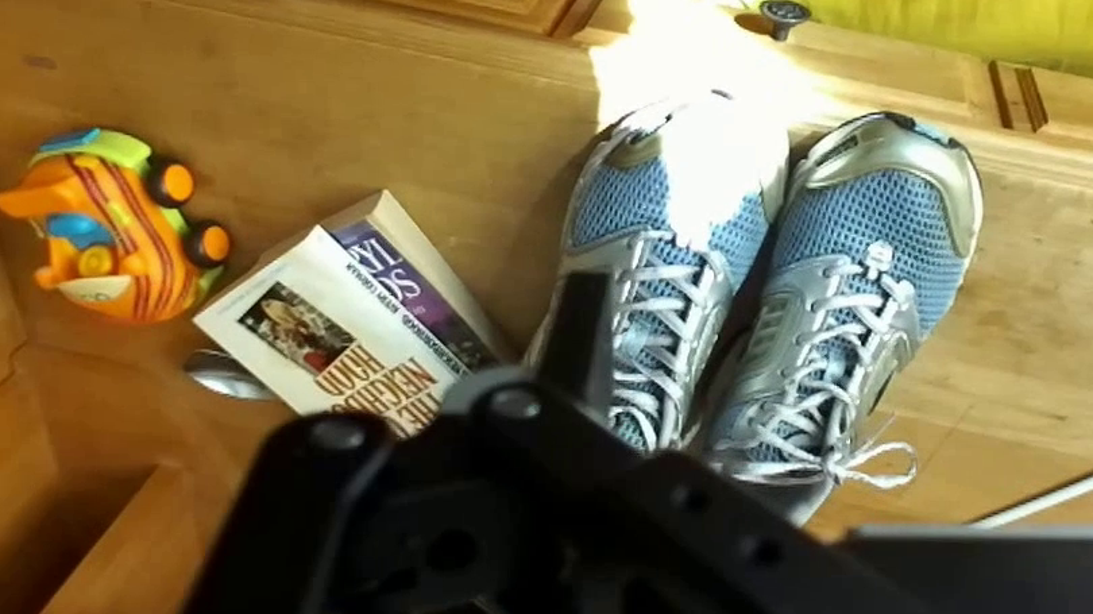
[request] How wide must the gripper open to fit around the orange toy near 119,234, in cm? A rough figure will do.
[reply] I'd estimate 10 centimetres.
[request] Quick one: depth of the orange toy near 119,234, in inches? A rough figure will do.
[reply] Looks like 22 inches.
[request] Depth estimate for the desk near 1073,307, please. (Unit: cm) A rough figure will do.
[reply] The desk near 1073,307 sits about 55 centimetres away.
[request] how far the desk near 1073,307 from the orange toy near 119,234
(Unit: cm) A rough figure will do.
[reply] About 54 centimetres apart.
